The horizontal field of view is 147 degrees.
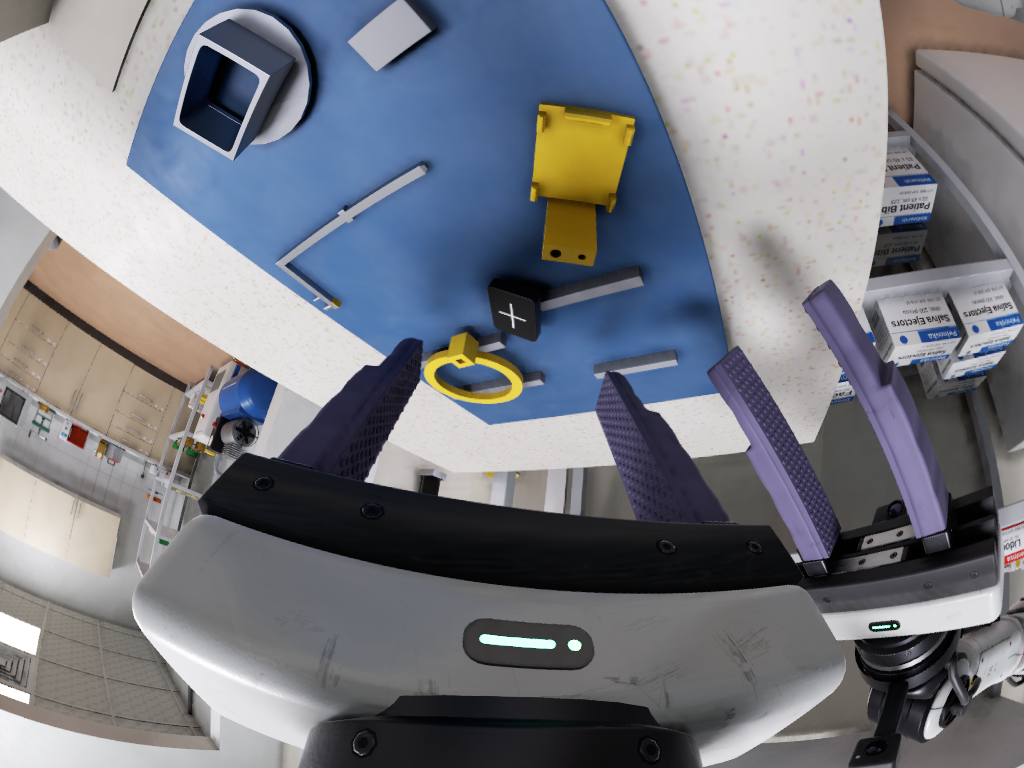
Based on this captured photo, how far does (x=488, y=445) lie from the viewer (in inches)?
21.51

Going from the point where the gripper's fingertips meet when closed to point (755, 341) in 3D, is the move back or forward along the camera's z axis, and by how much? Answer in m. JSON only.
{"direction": "forward", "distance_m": 0.054}

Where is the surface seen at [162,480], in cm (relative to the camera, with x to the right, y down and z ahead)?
(-288.1, 79.6, 232.4)

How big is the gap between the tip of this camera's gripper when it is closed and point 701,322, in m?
0.131

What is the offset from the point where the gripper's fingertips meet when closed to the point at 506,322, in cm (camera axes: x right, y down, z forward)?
(-0.3, -3.4, 4.0)

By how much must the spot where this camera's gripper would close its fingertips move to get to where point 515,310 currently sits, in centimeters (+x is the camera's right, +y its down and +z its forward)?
(0.2, -3.9, 2.4)

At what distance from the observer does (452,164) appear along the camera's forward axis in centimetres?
16.0

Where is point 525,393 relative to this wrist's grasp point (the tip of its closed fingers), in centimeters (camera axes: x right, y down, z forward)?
(1.2, 1.3, 15.1)

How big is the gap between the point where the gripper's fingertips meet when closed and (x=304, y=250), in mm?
148

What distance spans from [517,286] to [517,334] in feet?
0.133

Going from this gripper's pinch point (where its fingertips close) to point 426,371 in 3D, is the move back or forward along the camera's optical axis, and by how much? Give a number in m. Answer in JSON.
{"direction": "forward", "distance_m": 0.103}

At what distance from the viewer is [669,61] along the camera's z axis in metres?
0.111

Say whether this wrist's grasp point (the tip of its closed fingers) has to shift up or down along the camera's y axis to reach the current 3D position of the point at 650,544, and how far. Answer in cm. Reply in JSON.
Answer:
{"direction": "down", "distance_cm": 3.7}

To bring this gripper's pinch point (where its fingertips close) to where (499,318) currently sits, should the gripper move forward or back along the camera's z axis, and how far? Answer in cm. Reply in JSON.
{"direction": "forward", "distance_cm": 3.9}

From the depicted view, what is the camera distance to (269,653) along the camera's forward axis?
3.7 cm

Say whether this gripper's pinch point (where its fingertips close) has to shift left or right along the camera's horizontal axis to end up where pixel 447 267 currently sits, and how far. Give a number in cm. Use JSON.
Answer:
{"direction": "left", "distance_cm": 3.8}

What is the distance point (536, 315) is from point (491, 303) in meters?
0.029

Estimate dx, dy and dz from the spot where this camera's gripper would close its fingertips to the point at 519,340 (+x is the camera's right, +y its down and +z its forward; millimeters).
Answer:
(5, -27, 76)

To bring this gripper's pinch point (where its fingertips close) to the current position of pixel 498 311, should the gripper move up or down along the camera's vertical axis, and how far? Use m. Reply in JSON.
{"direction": "up", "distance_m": 0.040}

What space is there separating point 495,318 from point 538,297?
40 mm
